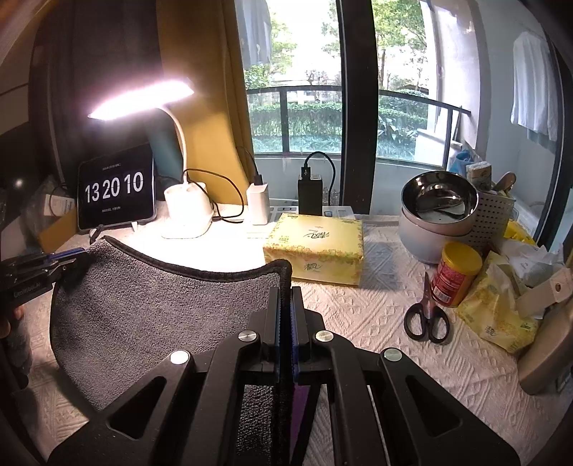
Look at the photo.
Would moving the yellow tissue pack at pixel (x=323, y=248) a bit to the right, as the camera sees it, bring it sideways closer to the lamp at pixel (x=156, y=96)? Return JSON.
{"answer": "no"}
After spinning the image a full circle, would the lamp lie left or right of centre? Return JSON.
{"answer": "left"}
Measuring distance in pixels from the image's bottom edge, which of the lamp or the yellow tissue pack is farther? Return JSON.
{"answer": "the lamp"}
